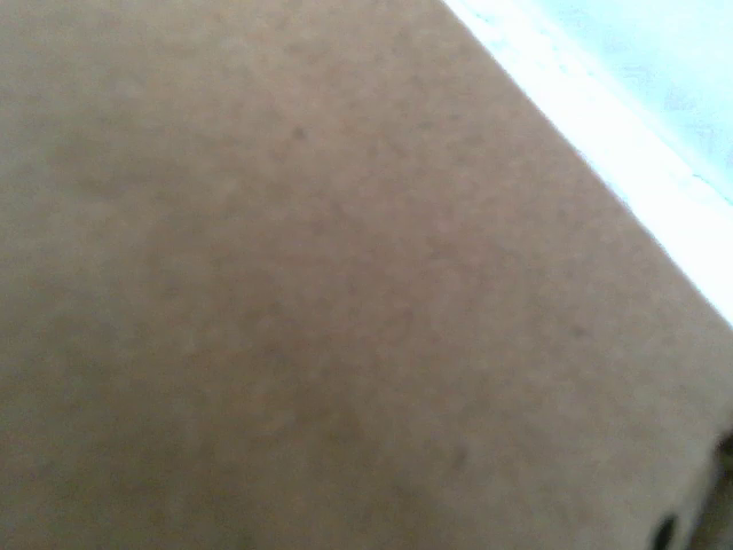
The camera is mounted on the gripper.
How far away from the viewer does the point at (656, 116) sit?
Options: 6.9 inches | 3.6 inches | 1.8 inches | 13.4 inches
13.4 inches
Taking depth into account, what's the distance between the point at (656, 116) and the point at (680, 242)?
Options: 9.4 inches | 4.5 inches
4.5 inches
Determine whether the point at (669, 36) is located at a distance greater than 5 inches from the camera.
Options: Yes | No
Yes
